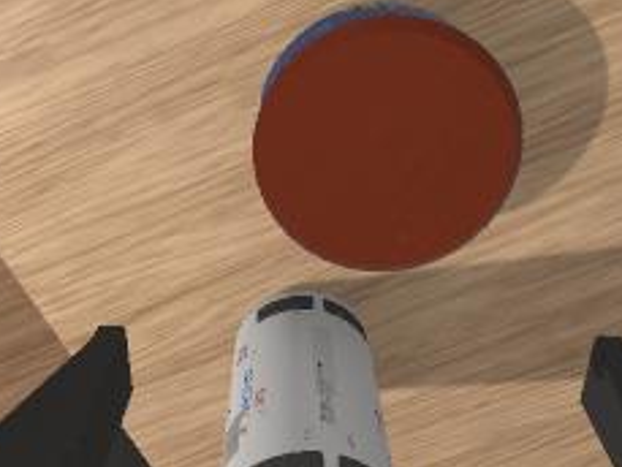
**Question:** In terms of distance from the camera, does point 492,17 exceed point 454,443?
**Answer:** No

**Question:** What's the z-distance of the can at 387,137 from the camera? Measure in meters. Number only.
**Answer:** 0.205

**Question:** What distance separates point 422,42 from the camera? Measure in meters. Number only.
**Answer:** 0.192

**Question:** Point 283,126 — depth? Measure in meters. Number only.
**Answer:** 0.202

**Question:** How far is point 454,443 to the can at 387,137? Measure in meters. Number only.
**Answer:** 0.163

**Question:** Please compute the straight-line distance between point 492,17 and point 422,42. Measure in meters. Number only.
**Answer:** 0.046

